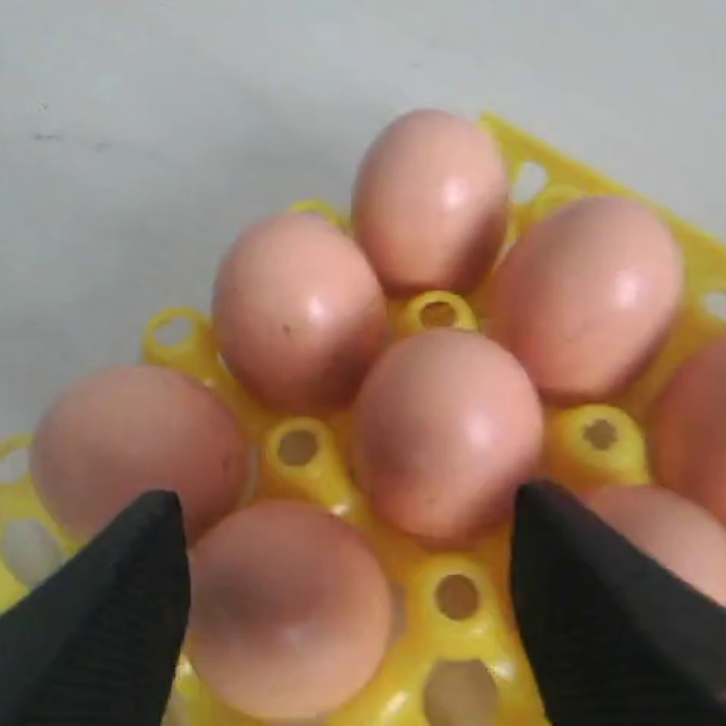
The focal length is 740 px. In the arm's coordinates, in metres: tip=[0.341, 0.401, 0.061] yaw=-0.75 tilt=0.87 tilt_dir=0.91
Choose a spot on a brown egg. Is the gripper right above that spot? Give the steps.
Brown egg: at (428, 204)
Where the gripper would land: (356, 574)
Offset right in the picture ≈ 0.019 m
Offset up in the picture ≈ 0.086 m
Picture right, in the arm's axes = (cos(yaw), sin(yaw)) = (cos(-0.75), sin(-0.75)) = (0.732, -0.682)
Picture up, in the arm's axes = (-sin(yaw), cos(yaw)) = (0.682, 0.732)
Move = offset right * picture right + offset up * picture up = 0.019 * (0.732, -0.682) + 0.086 * (0.682, 0.732) = (0.073, 0.050) m
New position = tip + move = (0.341, 0.401) + (0.073, 0.050) = (0.414, 0.451) m
Distance to move = sqrt(0.073^2 + 0.050^2) = 0.088 m
Lined up (within 0.02 m)? 0.088 >= 0.02, so no
